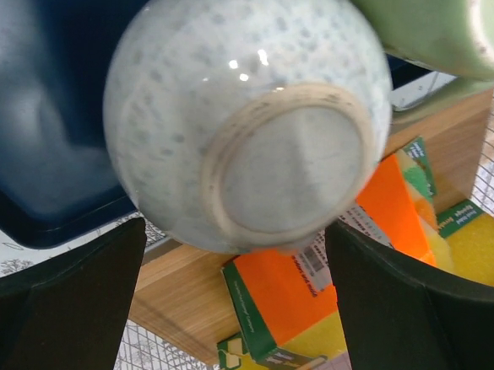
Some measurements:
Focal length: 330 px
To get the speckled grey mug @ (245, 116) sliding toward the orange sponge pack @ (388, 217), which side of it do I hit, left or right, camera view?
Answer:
Left
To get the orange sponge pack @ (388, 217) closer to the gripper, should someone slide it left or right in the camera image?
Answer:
Left
